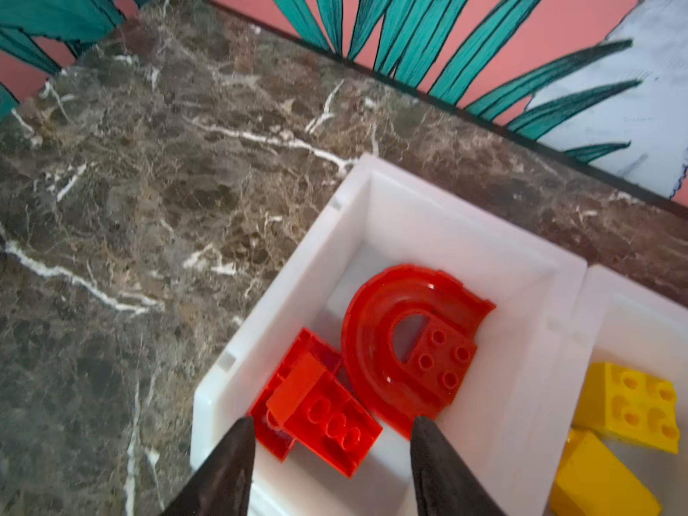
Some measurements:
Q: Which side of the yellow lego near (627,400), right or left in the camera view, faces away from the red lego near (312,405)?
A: Right
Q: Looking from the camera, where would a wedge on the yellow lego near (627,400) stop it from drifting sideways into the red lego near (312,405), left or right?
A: Left
